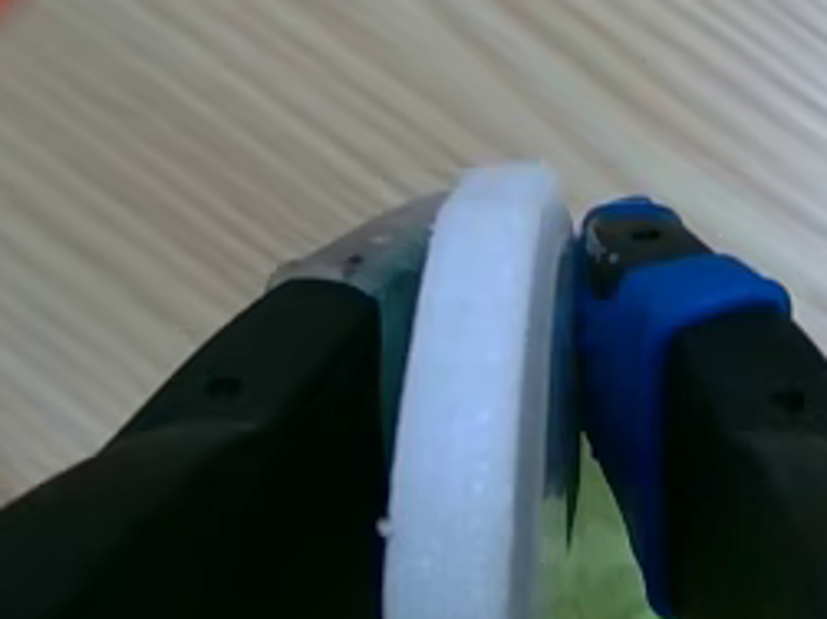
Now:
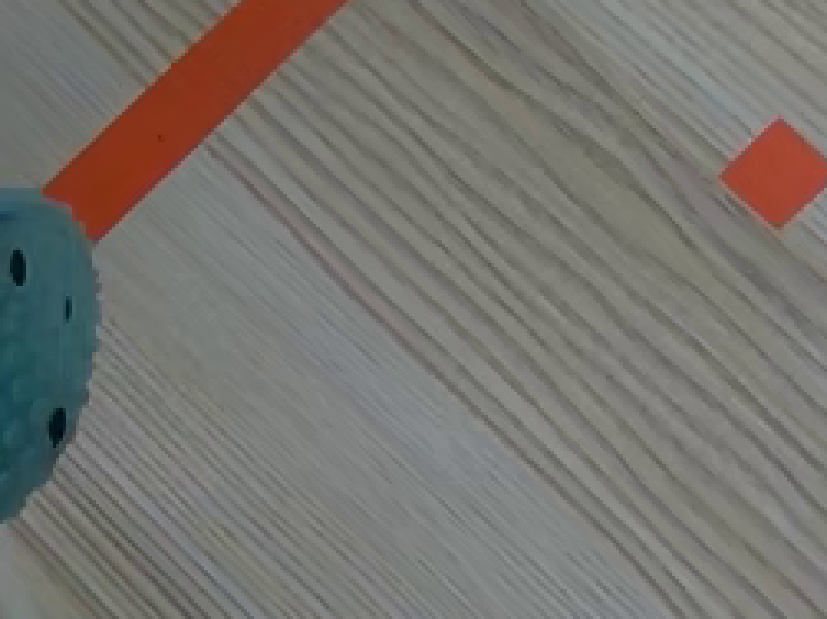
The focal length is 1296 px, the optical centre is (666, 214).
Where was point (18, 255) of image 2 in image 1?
on the gripper
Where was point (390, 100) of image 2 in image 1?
out of view
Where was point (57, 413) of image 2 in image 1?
on the gripper
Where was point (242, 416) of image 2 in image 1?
out of view
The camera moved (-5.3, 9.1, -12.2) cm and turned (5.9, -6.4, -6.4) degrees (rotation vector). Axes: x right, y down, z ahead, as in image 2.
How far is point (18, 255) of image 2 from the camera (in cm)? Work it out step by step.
In image 1: it moves with the camera, so can't triangulate
Estimated depth ≈ 10.7 cm
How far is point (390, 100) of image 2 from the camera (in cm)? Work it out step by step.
In image 1: out of view, so can't triangulate
Estimated depth ≈ 30.7 cm
